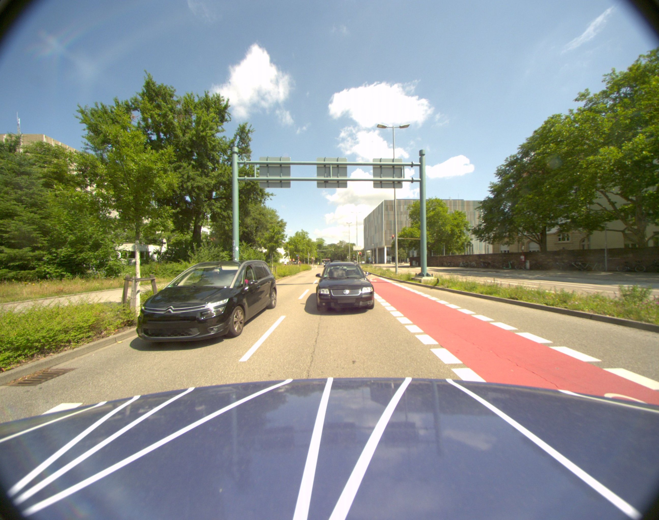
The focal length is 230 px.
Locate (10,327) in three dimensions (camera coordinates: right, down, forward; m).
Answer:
(-5.58, 1.13, 4.04)

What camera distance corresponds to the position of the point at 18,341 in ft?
11.7

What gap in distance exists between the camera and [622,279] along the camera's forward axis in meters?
16.2

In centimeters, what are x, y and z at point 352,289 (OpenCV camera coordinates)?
(59, 72, 624)

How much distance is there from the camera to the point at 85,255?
1230 centimetres

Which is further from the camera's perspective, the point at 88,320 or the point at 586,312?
the point at 586,312

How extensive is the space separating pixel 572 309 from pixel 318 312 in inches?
245

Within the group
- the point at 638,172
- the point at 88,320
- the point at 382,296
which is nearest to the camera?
the point at 88,320

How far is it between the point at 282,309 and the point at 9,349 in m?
5.63

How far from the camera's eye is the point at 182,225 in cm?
2173

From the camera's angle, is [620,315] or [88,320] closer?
[88,320]

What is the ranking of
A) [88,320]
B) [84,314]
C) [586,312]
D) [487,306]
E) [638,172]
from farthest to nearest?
[638,172] → [487,306] → [586,312] → [84,314] → [88,320]

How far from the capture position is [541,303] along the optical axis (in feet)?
22.9

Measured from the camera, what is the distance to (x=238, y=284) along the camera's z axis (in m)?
6.30

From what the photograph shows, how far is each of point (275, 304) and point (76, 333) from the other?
15.3 ft

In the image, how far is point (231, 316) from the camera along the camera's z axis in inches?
183

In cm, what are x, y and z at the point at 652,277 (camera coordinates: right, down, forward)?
(2303, 106, 1658)

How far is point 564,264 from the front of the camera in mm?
25257

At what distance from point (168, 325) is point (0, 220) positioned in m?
15.7

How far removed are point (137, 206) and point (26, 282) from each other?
40.4 feet

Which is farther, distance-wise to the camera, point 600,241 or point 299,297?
point 600,241

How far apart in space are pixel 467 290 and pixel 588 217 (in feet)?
85.8

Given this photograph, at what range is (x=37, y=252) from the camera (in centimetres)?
1234
